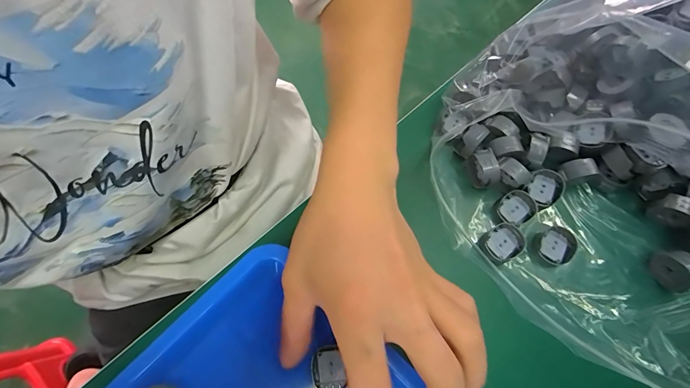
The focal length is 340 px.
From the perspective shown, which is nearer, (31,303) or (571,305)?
(571,305)

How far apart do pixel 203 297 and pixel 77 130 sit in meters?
0.12

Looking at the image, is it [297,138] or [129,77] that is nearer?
[129,77]

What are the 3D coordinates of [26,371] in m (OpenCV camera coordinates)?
(-0.650, 0.363, 0.700)

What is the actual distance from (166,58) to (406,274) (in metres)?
0.18

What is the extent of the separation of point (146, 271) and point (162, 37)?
23.9cm

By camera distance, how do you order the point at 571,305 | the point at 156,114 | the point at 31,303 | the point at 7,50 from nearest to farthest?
1. the point at 7,50
2. the point at 156,114
3. the point at 571,305
4. the point at 31,303

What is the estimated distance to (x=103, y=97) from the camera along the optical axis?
0.19 m

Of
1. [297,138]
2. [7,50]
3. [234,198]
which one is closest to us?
[7,50]

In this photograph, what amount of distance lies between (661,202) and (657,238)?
0.03 meters

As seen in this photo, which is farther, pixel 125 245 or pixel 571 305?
pixel 125 245

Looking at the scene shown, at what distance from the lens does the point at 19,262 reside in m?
0.23

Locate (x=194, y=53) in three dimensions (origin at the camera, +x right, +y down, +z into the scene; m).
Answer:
(-0.093, -0.087, 0.212)

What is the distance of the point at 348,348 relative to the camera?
172mm

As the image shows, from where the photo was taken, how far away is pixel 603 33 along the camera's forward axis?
0.856 feet

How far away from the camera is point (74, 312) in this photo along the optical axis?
92.5 centimetres

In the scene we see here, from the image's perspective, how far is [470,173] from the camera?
0.28 meters

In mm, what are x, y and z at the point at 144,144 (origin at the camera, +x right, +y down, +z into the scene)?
(-129, -32, 221)

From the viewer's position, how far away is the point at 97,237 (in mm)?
256

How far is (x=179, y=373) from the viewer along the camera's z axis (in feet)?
0.69

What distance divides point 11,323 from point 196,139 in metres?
1.01

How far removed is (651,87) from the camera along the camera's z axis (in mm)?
251

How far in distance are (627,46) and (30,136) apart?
38.6 cm
